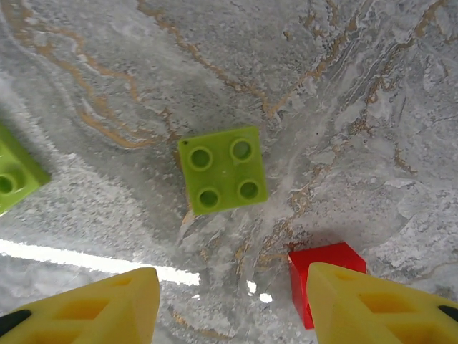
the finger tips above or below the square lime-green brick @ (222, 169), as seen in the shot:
below
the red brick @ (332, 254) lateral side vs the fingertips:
right
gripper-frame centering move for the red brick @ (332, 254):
right by 5.0cm and down by 2.4cm
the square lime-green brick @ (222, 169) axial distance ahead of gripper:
3.1cm
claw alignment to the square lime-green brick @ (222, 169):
left by 0.4cm and up by 2.6cm
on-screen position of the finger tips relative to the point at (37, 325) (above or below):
above
